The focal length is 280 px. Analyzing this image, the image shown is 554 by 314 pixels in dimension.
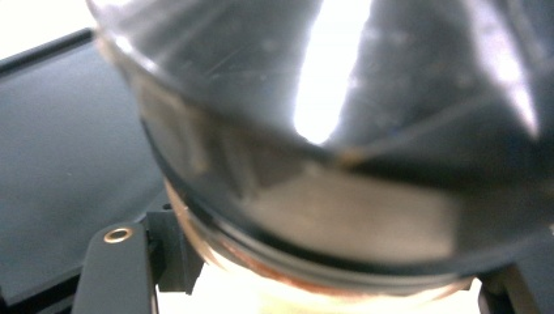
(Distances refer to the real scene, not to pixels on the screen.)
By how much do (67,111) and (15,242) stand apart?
0.103m

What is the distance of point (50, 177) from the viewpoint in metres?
0.179

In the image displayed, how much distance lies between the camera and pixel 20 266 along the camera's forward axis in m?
0.144

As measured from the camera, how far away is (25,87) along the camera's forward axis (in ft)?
0.742

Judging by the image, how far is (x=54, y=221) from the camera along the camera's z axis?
0.161 metres

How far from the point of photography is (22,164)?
18.4 cm

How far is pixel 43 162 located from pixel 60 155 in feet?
0.034

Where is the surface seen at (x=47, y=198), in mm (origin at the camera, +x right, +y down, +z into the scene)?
(-139, 25, 170)

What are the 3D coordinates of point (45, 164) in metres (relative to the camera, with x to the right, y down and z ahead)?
(-0.153, 0.005, 0.185)

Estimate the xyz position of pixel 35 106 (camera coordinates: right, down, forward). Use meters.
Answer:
(-0.184, -0.039, 0.215)

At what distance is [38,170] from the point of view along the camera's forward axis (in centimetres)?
18.2

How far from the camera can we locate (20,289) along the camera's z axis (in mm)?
137

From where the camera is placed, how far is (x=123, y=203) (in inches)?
6.67

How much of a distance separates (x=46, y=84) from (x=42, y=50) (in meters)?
0.046

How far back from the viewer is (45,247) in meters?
0.151
